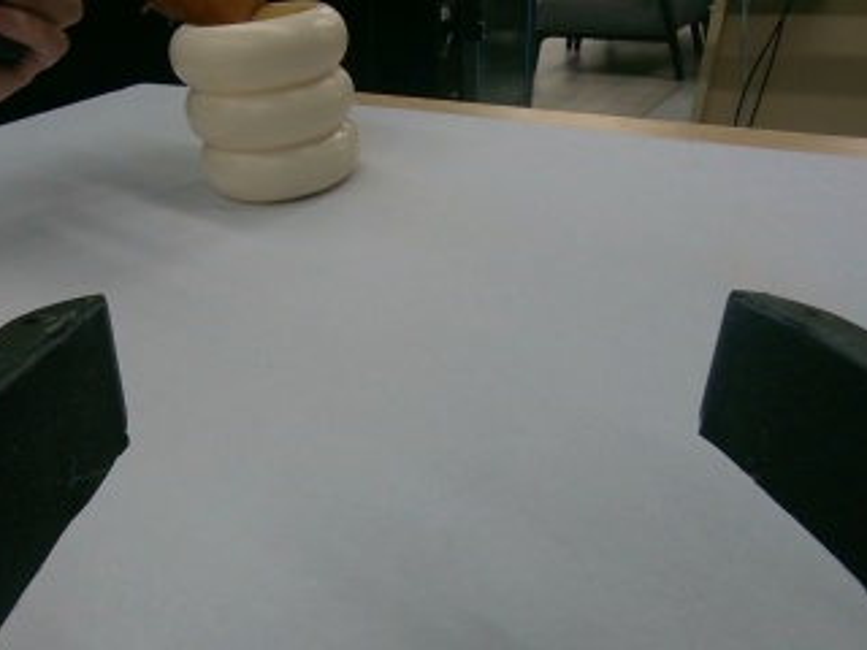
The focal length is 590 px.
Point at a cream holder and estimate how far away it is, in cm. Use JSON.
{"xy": [261, 74], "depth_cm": 31.4}
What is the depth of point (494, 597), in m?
0.145
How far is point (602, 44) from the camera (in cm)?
385.8
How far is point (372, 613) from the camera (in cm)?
14.5
